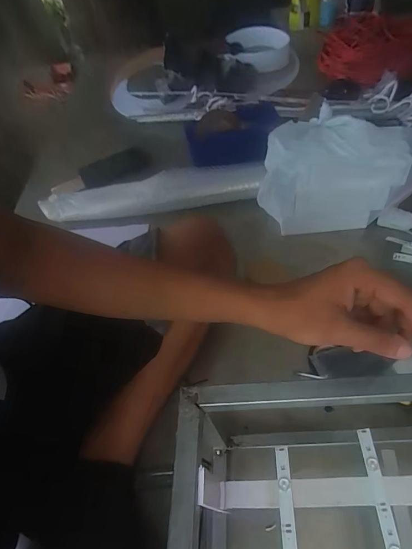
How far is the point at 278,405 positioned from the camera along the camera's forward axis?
27.4 cm

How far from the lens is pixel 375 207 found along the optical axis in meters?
0.602

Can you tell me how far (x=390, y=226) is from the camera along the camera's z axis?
61.7cm

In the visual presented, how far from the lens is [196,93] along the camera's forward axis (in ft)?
3.193

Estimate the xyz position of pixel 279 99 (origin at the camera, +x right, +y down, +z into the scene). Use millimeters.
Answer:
(192, -421, 904)

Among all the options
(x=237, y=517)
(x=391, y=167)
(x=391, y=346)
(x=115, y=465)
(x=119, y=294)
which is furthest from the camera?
(x=391, y=167)

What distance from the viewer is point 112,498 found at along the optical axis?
15.90 inches

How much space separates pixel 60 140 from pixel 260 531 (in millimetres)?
2050

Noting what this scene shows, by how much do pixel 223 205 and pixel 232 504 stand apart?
579 millimetres

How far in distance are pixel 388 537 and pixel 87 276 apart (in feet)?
1.190

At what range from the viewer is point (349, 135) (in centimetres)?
60.0

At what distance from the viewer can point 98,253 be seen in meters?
0.328

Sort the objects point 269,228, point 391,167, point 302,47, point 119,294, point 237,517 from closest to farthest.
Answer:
1. point 119,294
2. point 237,517
3. point 391,167
4. point 269,228
5. point 302,47

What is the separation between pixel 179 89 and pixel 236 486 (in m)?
0.997

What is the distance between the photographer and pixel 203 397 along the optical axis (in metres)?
0.288

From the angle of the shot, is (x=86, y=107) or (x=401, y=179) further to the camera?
(x=86, y=107)

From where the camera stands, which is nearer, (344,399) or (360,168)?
(344,399)

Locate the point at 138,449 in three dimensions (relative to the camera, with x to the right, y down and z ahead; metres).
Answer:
(-0.092, 0.244, 0.440)

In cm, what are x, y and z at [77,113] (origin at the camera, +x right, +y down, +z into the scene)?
(-60.5, -74.9, 189.0)

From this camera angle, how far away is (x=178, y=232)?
732mm

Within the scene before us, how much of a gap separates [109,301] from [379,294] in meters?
0.227

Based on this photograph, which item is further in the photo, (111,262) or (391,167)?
(391,167)

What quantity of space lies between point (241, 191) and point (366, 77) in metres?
0.519
